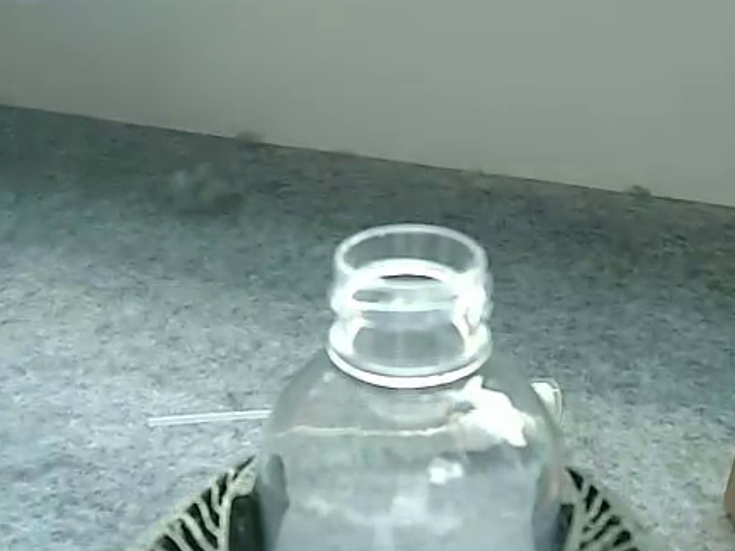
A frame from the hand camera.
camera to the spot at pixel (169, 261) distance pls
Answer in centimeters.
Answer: 39.4 centimeters
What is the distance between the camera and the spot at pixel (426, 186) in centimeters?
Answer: 45.4 centimeters
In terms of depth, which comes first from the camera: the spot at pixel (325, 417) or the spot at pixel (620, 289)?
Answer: the spot at pixel (325, 417)
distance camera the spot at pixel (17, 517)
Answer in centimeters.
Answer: 25.7 centimeters
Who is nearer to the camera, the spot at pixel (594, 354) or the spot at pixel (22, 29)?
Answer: the spot at pixel (594, 354)
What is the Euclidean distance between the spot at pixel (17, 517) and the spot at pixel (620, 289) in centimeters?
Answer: 27.0 centimeters
